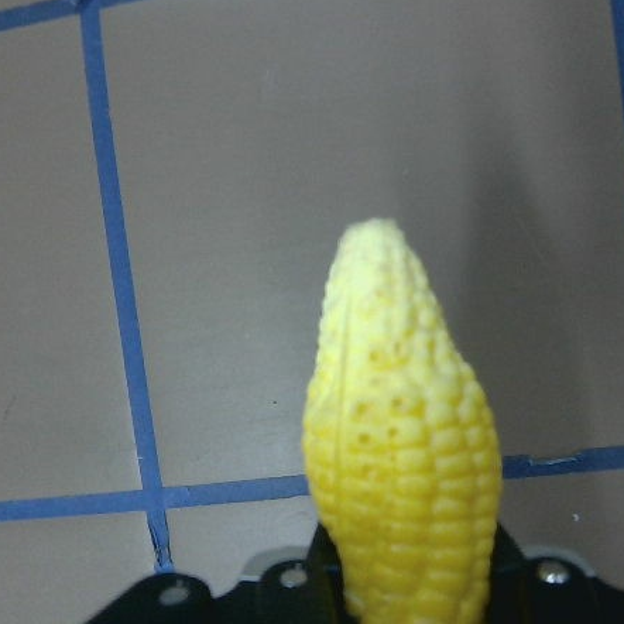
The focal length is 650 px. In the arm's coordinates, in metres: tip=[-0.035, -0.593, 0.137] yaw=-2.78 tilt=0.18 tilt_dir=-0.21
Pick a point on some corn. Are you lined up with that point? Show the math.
Corn: pixel (404, 472)
Spot straight below the gripper: (400, 521)
Error right in the image ≈ 0.003 m
Error up in the image ≈ 0.022 m
Image right, in the arm's axes = (cos(yaw), sin(yaw)) = (cos(-2.78), sin(-2.78)) = (-0.935, -0.354)
Image up, in the arm's axes = (-sin(yaw), cos(yaw)) = (0.354, -0.935)
Move = error right × image right + error up × image up = 0.003 × (-0.935, -0.354) + 0.022 × (0.354, -0.935) = (0.005, -0.022) m
Target = tip + move = (-0.035, -0.593) + (0.005, -0.022) = (-0.030, -0.615) m
Length of the move = √(0.005² + (-0.022)²) = 0.023 m
Lined up (within 0.02 m)? 0.023 ≥ 0.02, so no
